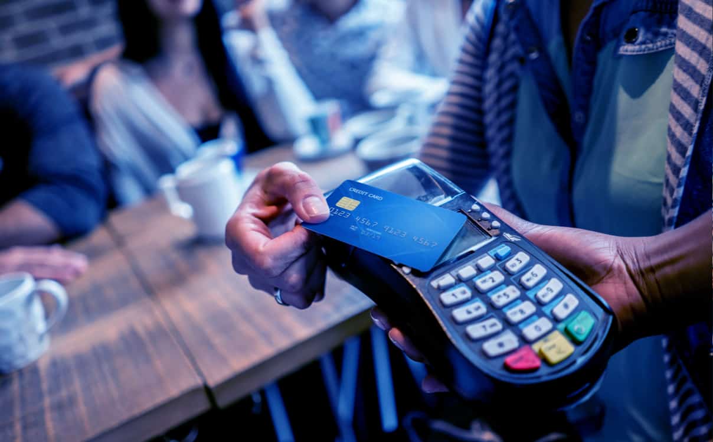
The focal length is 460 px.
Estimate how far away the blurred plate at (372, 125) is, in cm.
90.9
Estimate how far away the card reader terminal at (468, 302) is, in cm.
30.5
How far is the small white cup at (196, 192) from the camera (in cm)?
71.7
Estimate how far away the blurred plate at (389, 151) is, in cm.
75.5
